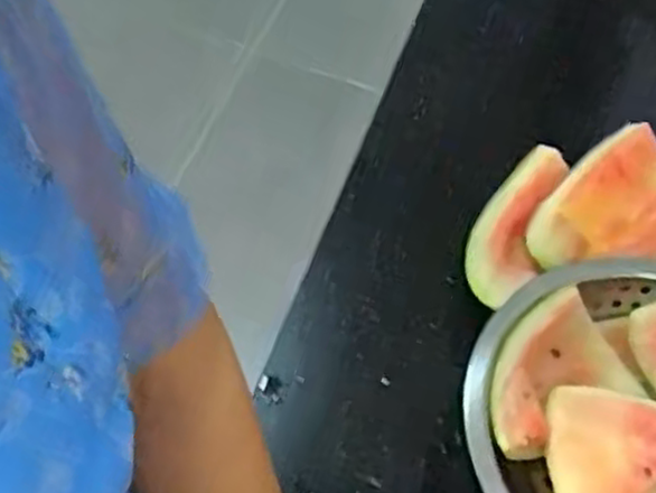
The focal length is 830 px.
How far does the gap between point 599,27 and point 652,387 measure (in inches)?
18.32

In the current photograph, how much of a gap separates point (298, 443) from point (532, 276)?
21.4 centimetres

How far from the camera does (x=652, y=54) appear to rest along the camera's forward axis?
0.892 m

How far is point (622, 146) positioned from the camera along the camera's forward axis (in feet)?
2.292

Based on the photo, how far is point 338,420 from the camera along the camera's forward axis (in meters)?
0.619

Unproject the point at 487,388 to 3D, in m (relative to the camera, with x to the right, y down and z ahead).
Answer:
(0.109, 0.098, 0.578)

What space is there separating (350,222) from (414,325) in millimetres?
95

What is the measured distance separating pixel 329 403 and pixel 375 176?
18.0cm

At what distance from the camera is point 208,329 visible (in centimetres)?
35.7

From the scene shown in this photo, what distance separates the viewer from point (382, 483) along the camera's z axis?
60.4 cm

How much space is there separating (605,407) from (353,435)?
0.177 metres

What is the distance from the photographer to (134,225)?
0.299 meters

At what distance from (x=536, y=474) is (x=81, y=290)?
1.522 ft

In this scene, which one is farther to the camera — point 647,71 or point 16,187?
point 647,71

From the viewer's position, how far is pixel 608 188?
0.682m

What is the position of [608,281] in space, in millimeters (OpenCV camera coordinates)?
(210, 27, 640)

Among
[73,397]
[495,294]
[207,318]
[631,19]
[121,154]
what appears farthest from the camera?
[631,19]

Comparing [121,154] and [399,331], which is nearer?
[121,154]

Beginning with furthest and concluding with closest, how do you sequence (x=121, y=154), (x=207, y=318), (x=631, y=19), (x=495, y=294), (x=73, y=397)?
(x=631, y=19), (x=495, y=294), (x=207, y=318), (x=121, y=154), (x=73, y=397)

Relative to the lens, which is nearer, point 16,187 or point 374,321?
point 16,187

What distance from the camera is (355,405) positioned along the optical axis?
2.052ft

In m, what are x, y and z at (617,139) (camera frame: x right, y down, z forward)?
(0.237, -0.088, 0.703)

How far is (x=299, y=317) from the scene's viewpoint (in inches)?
24.71
